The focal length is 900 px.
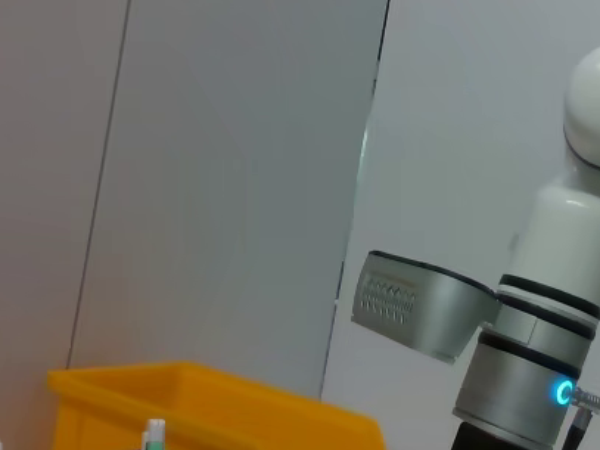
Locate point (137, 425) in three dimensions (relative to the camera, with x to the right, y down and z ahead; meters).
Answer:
(-0.102, 0.127, 0.573)

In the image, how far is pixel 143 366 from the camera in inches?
27.01

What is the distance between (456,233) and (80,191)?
44.9cm

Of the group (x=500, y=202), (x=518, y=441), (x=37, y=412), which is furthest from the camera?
(x=500, y=202)

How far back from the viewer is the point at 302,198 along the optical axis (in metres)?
0.906

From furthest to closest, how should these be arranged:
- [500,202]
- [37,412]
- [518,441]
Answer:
[500,202], [37,412], [518,441]

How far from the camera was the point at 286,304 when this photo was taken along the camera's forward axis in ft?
3.009

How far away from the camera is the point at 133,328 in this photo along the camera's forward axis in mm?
715

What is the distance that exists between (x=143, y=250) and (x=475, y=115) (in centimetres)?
41.5

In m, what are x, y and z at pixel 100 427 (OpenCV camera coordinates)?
(-0.129, 0.131, 0.592)

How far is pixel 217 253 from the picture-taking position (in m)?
0.795

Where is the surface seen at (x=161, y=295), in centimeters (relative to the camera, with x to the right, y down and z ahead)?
(-11.3, 5.8, 73.8)

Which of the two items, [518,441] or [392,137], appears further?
[392,137]

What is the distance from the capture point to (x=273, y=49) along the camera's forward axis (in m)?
0.817

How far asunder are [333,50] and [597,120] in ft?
1.553

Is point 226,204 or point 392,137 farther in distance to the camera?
point 392,137

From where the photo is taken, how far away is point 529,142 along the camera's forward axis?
92.6 cm

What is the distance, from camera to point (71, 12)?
0.608 m

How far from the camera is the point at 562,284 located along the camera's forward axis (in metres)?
0.483

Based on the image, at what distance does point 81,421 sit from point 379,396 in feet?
1.474

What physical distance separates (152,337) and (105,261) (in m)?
0.093

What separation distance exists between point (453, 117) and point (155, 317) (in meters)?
0.409

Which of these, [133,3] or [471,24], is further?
[471,24]
